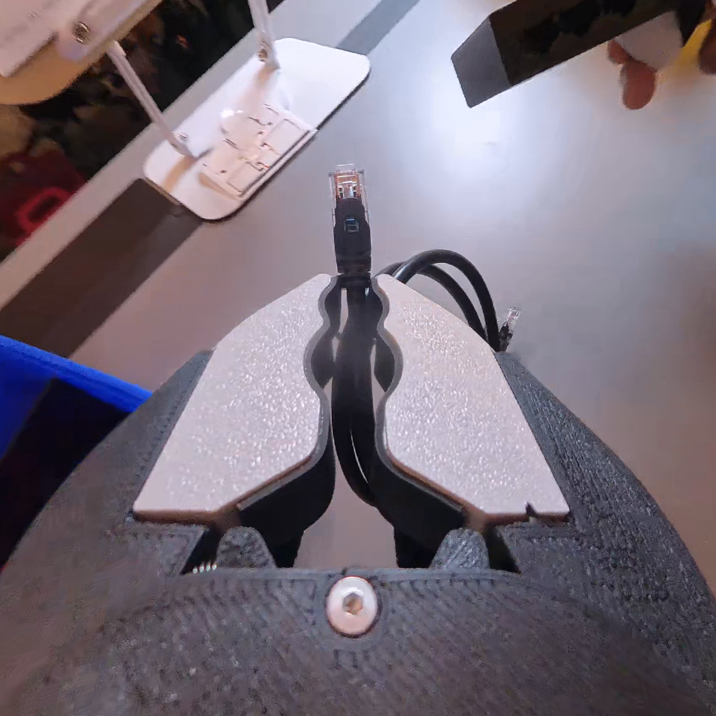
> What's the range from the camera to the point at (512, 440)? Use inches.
3.1 inches.
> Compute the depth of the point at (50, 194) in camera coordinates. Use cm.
135.0 centimeters.
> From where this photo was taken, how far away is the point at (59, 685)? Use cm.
4.7 centimeters.
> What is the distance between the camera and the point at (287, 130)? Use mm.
383 millimeters.
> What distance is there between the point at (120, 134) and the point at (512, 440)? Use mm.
2317 millimeters.
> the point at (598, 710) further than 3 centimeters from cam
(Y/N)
Y.
